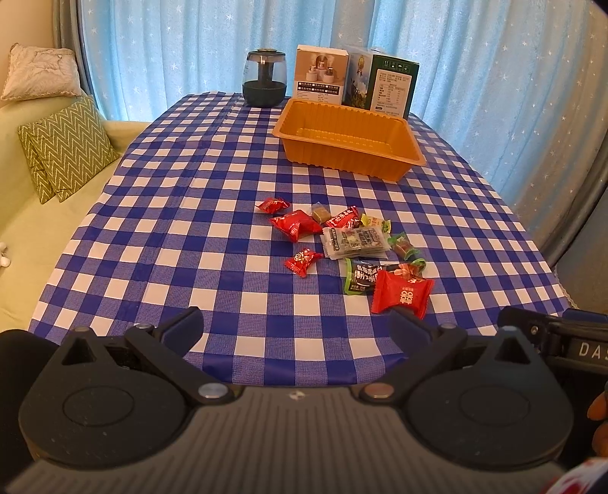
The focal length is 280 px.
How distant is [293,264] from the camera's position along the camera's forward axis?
0.33 metres

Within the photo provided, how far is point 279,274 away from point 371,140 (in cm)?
43.4

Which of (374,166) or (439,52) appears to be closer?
(374,166)

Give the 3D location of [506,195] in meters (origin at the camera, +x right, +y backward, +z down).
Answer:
(0.964, -1.027, -0.204)

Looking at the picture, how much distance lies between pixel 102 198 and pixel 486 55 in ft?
3.83

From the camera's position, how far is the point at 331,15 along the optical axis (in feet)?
2.50

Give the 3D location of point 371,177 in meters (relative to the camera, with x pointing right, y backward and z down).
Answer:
(0.138, -0.500, -0.116)

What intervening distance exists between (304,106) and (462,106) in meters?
0.67

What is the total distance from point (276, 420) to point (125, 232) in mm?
377

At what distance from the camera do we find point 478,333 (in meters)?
0.28

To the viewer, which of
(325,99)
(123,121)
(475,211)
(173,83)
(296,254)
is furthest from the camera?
(123,121)

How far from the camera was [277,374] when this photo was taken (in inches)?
9.14

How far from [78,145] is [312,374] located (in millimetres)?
1258

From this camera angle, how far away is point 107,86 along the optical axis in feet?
3.41

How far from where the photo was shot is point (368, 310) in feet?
0.98

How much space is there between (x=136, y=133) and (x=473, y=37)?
1.41 m

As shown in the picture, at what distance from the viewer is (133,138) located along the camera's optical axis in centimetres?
107.6

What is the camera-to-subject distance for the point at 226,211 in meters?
0.40

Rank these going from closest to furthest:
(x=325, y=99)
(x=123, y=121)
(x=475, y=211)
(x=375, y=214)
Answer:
(x=375, y=214)
(x=475, y=211)
(x=325, y=99)
(x=123, y=121)

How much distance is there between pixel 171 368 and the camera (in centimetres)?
6.6

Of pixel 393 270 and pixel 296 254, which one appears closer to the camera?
pixel 393 270

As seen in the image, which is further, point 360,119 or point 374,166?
point 360,119

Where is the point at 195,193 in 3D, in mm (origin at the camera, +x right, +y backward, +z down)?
(-158, -419, -74)
